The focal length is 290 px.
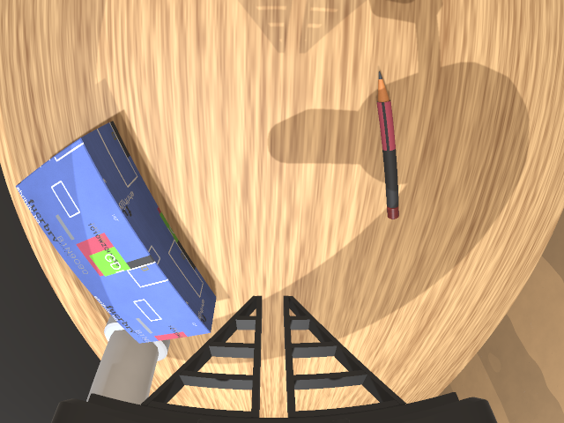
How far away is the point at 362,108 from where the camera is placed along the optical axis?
7.90 inches

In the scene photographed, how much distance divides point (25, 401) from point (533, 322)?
3.379 feet

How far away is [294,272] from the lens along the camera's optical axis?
0.913 ft

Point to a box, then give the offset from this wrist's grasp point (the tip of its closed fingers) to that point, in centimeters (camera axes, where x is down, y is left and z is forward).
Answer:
(118, 239), offset (-1.5, 11.9, 7.9)

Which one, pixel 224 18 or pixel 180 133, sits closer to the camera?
pixel 224 18

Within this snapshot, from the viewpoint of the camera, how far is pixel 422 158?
222 mm

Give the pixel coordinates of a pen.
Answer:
(388, 150)

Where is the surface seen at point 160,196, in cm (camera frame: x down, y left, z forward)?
(-1.3, 10.3, 22.9)

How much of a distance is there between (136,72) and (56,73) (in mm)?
80

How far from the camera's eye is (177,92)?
7.39 inches

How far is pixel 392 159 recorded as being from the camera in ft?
0.692

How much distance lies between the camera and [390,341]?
0.358 meters

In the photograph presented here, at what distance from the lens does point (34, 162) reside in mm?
202

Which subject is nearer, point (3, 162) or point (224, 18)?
point (224, 18)

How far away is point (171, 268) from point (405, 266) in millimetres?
234

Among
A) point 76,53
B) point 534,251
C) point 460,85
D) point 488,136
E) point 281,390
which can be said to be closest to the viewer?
point 76,53

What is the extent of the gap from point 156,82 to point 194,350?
328 mm

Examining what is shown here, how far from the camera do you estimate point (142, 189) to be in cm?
21.5

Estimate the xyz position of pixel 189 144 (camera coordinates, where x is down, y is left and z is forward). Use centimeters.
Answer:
(-5.2, 7.2, 20.8)
